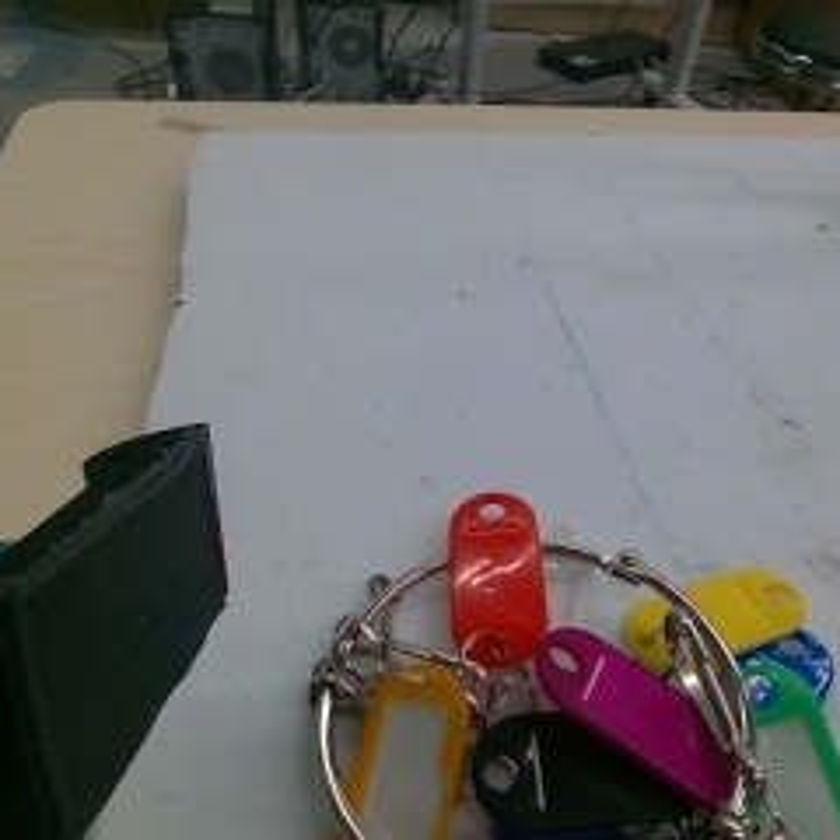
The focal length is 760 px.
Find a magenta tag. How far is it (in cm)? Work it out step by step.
Location: (600, 687)
Endpoints: (539, 645), (732, 778)
Size in pixels = √((732 - 539)² + (778 - 645)²) = 234 px
Real size ≈ 4.4 cm
Depth = focal length × real size / size in pixels = 760 × 4.4 / 234 = 14.3 cm
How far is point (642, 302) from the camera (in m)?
0.29
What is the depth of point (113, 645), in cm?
6.7
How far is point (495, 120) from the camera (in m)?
0.43
